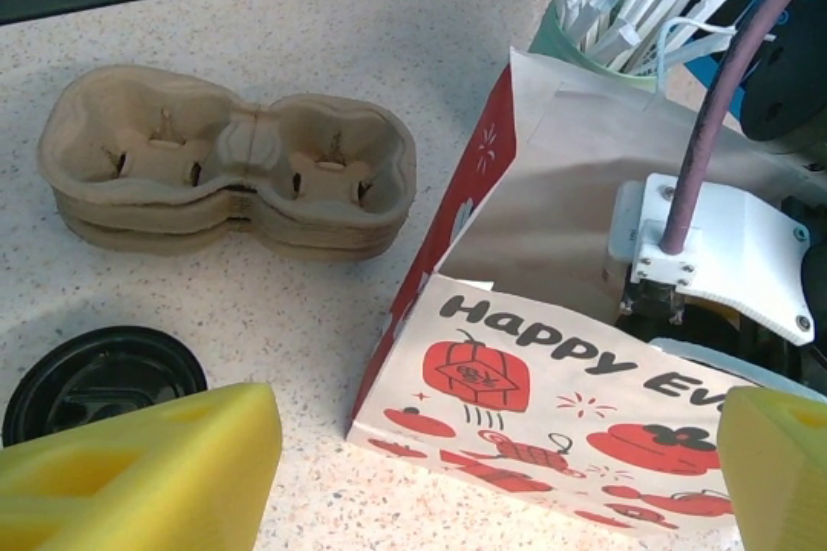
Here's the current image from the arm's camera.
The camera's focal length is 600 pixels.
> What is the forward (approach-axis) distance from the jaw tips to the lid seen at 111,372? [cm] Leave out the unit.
17.5
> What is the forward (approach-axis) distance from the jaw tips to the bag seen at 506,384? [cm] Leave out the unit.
11.0
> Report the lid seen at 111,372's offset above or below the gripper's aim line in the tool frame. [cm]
down 16.2
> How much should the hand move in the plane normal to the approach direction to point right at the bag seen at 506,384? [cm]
right 0.3 and down 10.2
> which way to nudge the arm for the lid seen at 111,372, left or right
left
